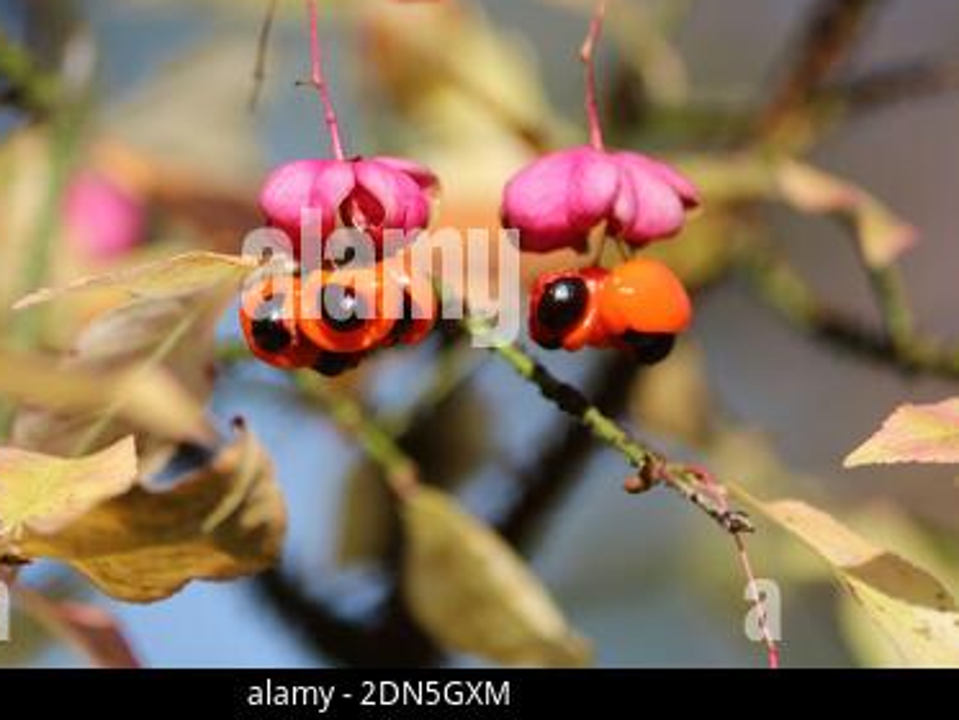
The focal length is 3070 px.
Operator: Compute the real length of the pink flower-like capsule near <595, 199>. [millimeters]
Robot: close to 13mm
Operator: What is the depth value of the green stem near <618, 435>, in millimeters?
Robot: Somewhere near 202mm.
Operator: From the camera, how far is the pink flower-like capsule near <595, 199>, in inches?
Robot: It's roughly 8.1in from the lens.
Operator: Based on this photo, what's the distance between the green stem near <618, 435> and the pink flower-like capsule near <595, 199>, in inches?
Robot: Around 0.6in.
